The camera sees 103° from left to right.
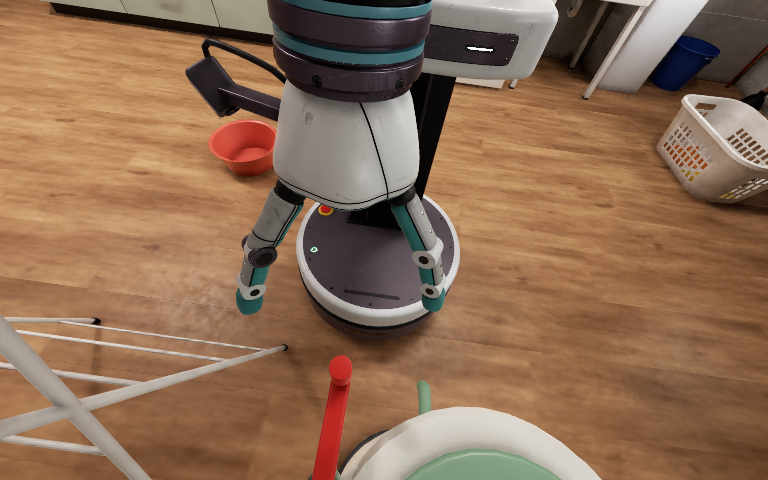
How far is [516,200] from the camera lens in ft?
4.734

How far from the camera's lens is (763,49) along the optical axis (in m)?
2.114

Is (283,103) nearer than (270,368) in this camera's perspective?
Yes

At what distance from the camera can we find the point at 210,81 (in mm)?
162

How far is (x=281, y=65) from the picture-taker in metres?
0.112

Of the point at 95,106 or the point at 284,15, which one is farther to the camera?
the point at 95,106

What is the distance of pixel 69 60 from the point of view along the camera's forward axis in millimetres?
1775

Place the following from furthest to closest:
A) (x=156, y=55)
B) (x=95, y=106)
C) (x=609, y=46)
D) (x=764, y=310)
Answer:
(x=609, y=46) > (x=156, y=55) > (x=95, y=106) > (x=764, y=310)

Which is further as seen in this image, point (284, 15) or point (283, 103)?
point (283, 103)

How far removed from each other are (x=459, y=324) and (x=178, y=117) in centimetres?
169.1

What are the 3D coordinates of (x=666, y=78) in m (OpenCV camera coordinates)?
(2.010, -1.149, 2.171)

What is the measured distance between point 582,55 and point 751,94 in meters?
1.237

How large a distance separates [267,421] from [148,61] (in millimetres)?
2164

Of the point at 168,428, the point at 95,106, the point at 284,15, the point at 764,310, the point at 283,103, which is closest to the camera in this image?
the point at 284,15

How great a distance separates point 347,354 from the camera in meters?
0.980

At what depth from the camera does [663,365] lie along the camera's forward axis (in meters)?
1.051

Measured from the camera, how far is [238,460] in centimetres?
80.4

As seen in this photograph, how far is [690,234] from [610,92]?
4.060 ft

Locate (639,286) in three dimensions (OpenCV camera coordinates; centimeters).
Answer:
(102.7, 18.7, 122.7)

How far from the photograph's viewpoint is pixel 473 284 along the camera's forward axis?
1.166 m

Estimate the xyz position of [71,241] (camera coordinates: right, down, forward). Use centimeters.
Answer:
(-114.9, 0.6, 112.2)

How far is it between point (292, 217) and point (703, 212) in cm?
212.0

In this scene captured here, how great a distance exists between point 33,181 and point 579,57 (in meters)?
3.346
